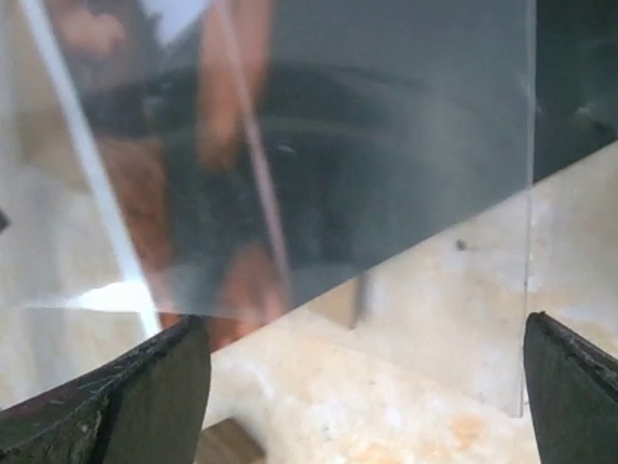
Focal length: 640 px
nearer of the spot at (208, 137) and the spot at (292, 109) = the spot at (292, 109)
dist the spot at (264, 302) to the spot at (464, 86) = 5.0 inches
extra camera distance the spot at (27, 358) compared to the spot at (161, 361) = 16.4 inches
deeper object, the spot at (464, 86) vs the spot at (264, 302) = the spot at (264, 302)
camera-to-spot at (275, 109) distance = 9.2 inches
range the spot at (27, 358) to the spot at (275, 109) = 15.5 inches
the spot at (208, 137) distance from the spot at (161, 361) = 6.5 inches
